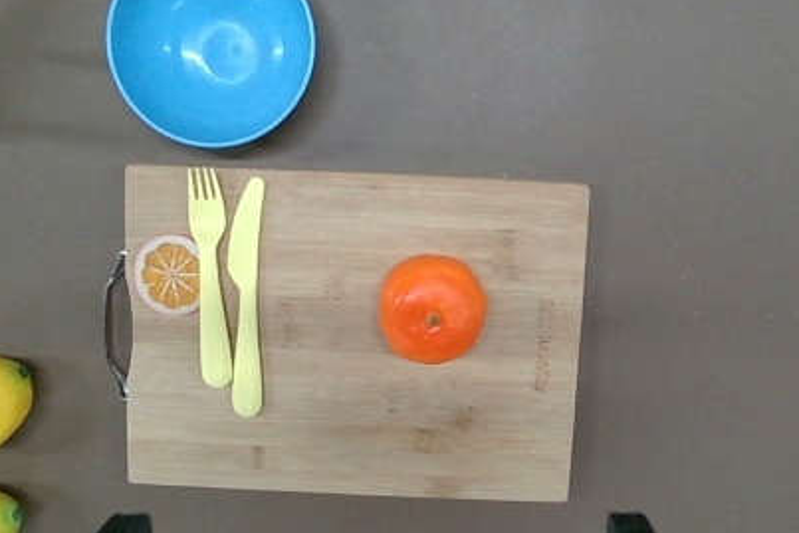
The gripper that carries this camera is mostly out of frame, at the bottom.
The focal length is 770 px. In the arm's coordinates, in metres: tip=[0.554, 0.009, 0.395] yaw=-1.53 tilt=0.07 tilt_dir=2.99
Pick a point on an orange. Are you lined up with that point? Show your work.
Orange: at (431, 292)
Where the gripper would land: (423, 243)
Offset right in the image ≈ 0.006 m
Offset up in the image ≈ -0.023 m
Image right, in the arm's axes = (cos(yaw), sin(yaw)) = (cos(-1.53), sin(-1.53)) = (0.041, -0.999)
Image up, in the arm's axes = (-sin(yaw), cos(yaw)) = (0.999, 0.041)
Move = offset right × image right + offset up × image up = 0.006 × (0.041, -0.999) + (-0.023) × (0.999, 0.041) = (-0.023, -0.007) m
Target = tip + move = (0.554, 0.009) + (-0.023, -0.007) = (0.531, 0.002) m
Length of the move = √((-0.023)² + (-0.007)²) = 0.024 m
Lined up (within 0.02 m)? 0.024 ≥ 0.02, so no
